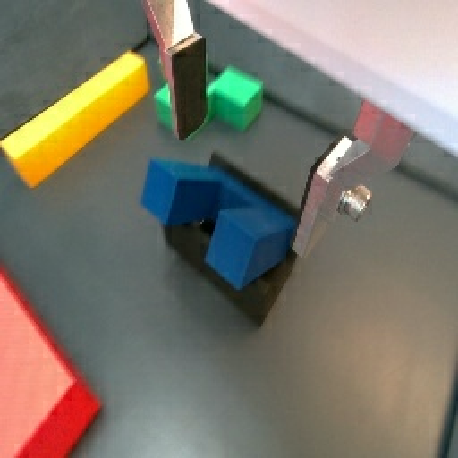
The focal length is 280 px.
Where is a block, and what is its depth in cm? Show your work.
Position in the image: (47, 142)
Endpoints: (15, 166), (146, 72)
Apparent size = sqrt((146 - 15)^2 + (166 - 72)^2) = 161 px
Physical size ≈ 19.9 cm
Distance from the camera = focal length * physical size / apparent size = 280 * 19.9 / 161 = 34.6 cm
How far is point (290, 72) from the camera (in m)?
0.397
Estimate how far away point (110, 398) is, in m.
0.227
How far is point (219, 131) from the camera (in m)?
0.386
